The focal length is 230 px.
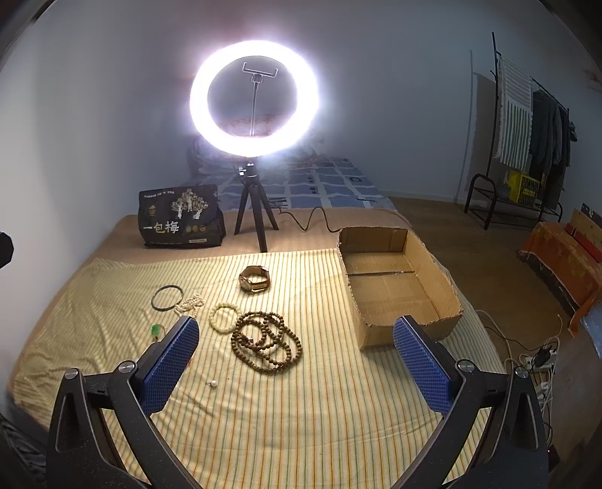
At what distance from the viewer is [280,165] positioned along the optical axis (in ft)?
4.064

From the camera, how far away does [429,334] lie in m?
0.283

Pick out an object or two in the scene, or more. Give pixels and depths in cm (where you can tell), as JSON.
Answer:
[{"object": "cable", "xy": [310, 219]}, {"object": "open cardboard box", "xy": [399, 286], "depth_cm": 41.0}, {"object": "wooden beads", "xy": [266, 337], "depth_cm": 32.8}]

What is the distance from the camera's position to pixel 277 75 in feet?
1.221

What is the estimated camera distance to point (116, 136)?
0.565 meters

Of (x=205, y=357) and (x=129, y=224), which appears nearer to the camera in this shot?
(x=205, y=357)

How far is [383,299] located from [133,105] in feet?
3.466

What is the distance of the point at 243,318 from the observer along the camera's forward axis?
352mm

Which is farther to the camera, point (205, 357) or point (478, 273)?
point (478, 273)

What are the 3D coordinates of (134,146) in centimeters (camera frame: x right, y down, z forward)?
(-64.1, -41.0, 68.4)

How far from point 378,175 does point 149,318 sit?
183.4 cm

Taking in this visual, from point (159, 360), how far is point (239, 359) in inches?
9.98

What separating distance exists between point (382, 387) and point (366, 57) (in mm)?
1926

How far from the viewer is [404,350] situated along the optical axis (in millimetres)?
92

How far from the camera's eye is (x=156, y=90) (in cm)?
72.6

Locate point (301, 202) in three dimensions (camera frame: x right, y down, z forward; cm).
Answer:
(1.9, -16.9, 81.6)

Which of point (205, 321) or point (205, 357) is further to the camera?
point (205, 321)

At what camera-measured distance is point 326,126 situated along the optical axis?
5.084 ft
